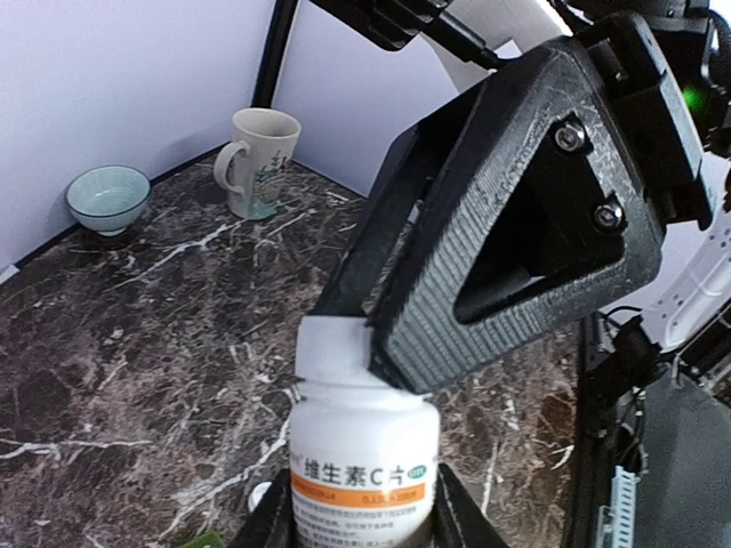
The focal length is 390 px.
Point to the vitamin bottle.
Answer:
(363, 440)

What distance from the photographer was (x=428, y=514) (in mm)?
72

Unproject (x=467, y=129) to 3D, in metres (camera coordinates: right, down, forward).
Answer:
(0.024, -0.032, 0.079)

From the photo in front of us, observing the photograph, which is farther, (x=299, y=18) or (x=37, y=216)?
(x=299, y=18)

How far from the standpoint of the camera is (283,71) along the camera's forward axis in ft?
2.28

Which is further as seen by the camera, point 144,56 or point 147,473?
point 144,56

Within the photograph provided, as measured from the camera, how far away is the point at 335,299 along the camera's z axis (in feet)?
0.32

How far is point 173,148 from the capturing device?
1.886ft

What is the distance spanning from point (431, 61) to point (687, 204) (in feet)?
1.95

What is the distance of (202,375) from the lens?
36.0cm

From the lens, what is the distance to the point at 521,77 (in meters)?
0.07

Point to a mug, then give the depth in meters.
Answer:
(260, 160), 0.472 meters

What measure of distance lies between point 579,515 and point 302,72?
83.5 cm

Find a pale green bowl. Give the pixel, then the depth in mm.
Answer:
(109, 196), 445 mm

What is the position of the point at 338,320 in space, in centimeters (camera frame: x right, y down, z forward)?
(-0.3, 0.9, 7.5)

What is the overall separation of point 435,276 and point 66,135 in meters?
0.51

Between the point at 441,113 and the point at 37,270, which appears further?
the point at 37,270

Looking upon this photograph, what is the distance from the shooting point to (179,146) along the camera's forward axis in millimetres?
590

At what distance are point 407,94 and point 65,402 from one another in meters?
0.65

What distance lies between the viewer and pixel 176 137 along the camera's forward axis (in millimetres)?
569
